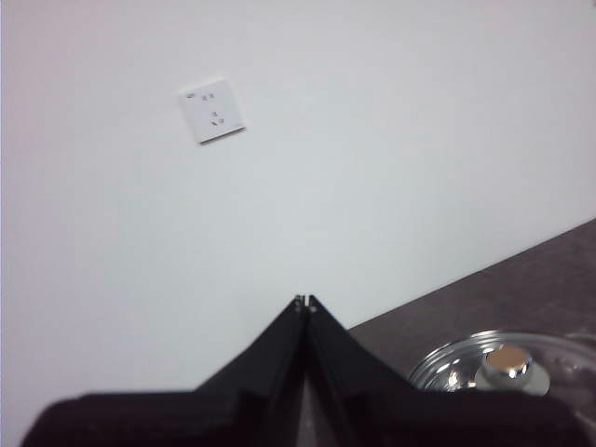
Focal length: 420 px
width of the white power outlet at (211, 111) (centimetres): 9
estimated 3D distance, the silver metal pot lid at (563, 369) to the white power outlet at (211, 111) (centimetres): 64
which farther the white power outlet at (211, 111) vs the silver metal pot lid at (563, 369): white power outlet
